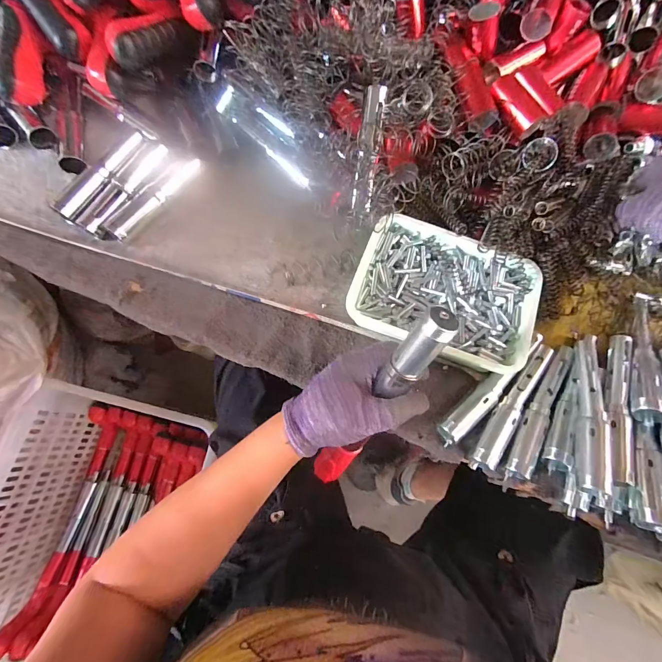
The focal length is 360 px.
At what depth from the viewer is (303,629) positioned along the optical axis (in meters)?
0.237

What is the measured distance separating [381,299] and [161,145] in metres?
0.307

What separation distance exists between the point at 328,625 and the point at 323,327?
9.51 inches

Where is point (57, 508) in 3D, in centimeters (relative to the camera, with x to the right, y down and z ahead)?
(-59.0, 38.3, 78.4)

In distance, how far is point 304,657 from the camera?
220mm

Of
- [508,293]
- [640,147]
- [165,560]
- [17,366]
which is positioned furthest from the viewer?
[17,366]

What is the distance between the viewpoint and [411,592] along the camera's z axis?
1.187ft

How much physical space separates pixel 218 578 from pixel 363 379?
315 millimetres

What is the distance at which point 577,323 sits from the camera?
0.396 m

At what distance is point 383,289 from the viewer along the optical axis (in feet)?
1.209

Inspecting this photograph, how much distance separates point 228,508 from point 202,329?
172 millimetres

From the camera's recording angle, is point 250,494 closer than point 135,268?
Yes

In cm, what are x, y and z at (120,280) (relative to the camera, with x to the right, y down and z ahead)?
(-22.2, -5.4, 38.3)

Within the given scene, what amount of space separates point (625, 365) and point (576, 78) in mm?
317

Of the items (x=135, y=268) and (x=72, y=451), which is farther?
(x=72, y=451)

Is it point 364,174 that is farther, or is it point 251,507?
point 364,174

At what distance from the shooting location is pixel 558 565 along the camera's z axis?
0.422m

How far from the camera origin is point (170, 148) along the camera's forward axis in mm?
416

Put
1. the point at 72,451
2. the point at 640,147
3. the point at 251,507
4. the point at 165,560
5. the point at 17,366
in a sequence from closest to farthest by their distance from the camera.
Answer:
1. the point at 165,560
2. the point at 251,507
3. the point at 640,147
4. the point at 17,366
5. the point at 72,451

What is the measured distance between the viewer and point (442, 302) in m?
0.375

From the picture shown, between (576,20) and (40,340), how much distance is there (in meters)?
0.806

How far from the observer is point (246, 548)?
429mm

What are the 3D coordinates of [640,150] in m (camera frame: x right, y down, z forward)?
(0.351, -0.204, 0.412)
